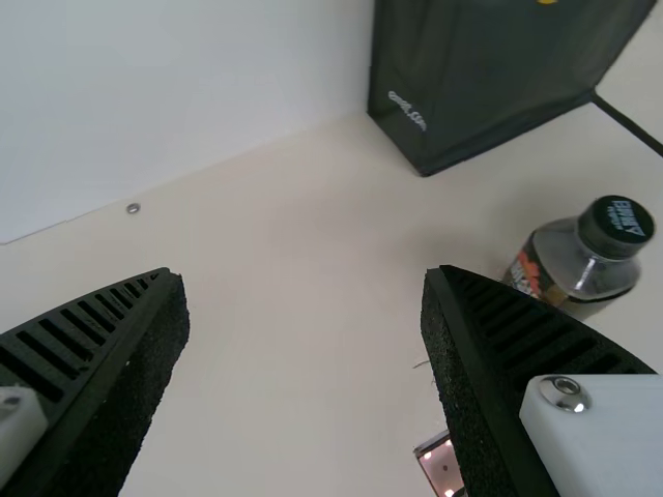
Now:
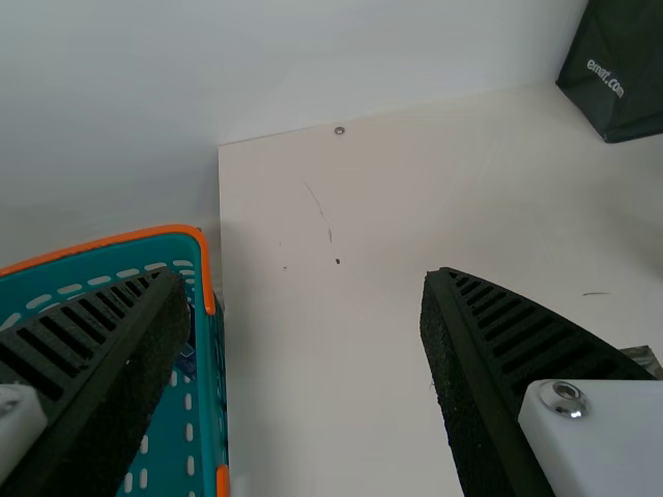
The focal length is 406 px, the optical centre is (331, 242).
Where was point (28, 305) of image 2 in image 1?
out of view
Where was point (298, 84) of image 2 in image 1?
[53, 169]
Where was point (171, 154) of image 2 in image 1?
out of view
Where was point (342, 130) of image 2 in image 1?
[136, 208]
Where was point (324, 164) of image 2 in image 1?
[115, 257]
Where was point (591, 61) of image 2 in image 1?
[391, 92]
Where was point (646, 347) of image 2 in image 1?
hidden
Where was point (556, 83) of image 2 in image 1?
[367, 112]
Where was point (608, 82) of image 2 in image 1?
[410, 114]
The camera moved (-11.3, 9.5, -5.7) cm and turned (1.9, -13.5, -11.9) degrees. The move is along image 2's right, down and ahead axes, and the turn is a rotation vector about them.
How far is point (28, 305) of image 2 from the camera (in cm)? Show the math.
Match in image 1: out of view, so can't triangulate
Depth ≈ 45.0 cm
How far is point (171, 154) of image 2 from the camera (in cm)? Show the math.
Match in image 1: out of view, so can't triangulate
Depth ≈ 55.1 cm
